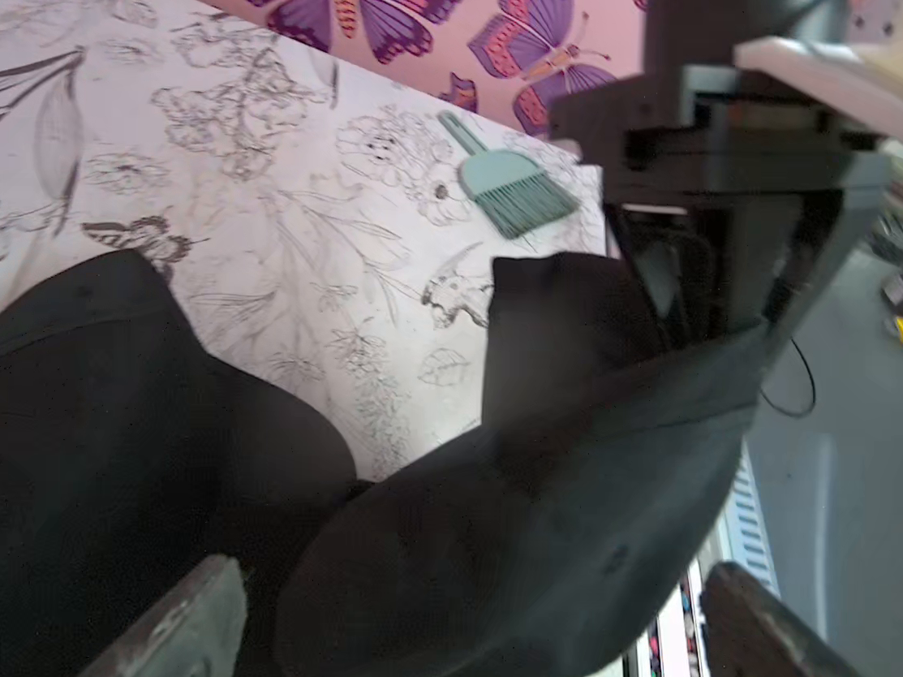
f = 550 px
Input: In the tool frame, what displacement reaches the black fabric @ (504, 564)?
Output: Right: 0.7 centimeters, down: 2.8 centimeters, forward: 2.6 centimeters
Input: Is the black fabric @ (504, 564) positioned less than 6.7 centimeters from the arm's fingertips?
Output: Yep
